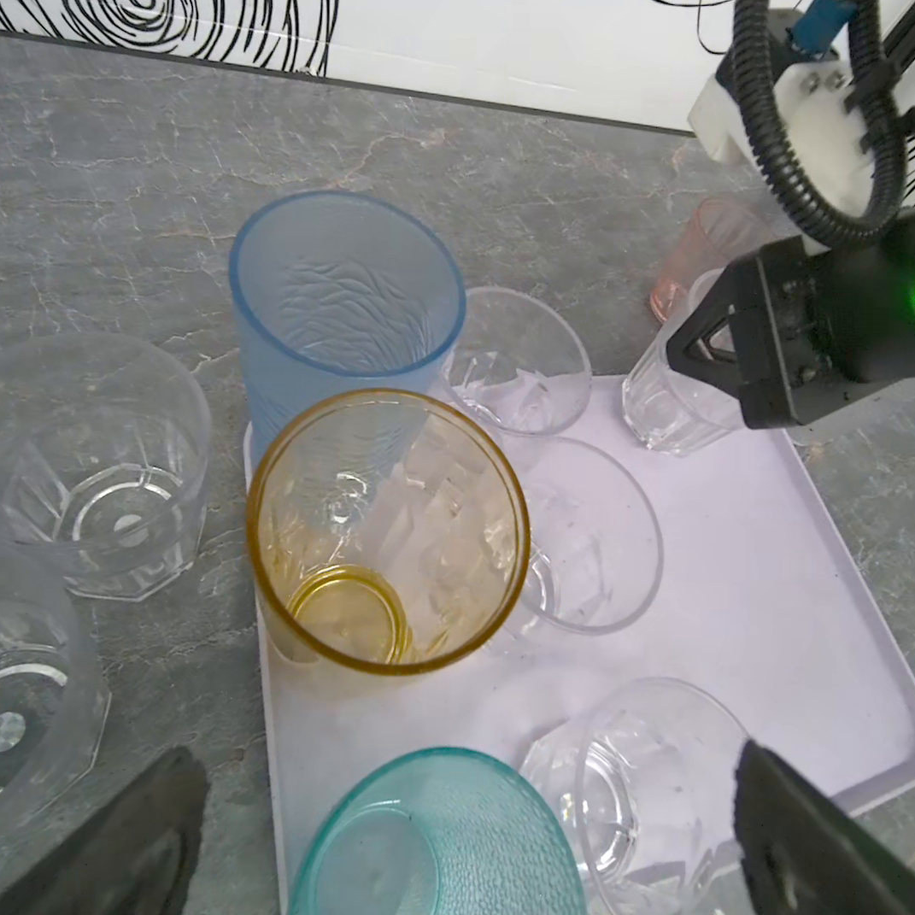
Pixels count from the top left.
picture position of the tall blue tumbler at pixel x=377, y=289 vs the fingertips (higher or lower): higher
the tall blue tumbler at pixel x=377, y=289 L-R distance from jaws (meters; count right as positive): -0.040
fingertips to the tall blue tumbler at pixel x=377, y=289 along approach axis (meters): 0.184
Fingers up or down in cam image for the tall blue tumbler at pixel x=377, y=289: up
